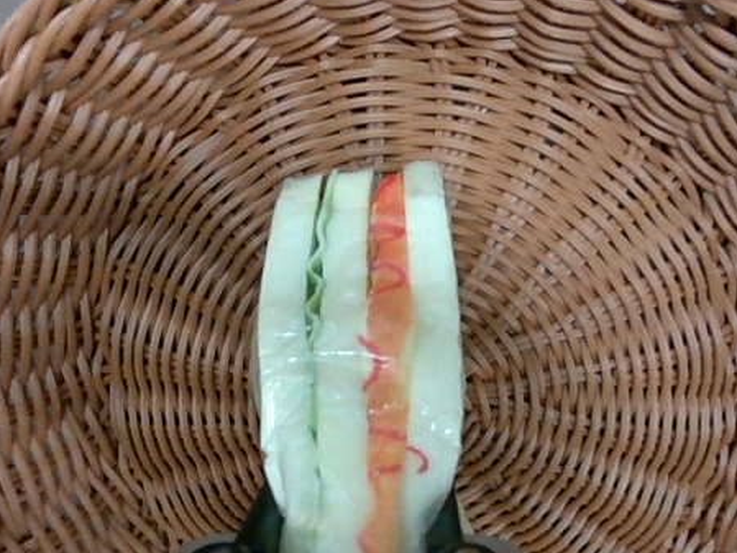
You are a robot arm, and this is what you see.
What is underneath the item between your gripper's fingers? A woven brown wicker basket is underneath it.
How far into the scene is the basket at (668, 228), counting from the camera? Roughly is fine. Spell it out. nineteen centimetres
Of the sandwich at (365, 394) and the spot at pixel (570, 199), which has the smaller depth? the sandwich at (365, 394)
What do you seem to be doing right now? I seem to be picking up a wrapped item from a container or putting it down there.
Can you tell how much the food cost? No, I can't tell its price from this photo.
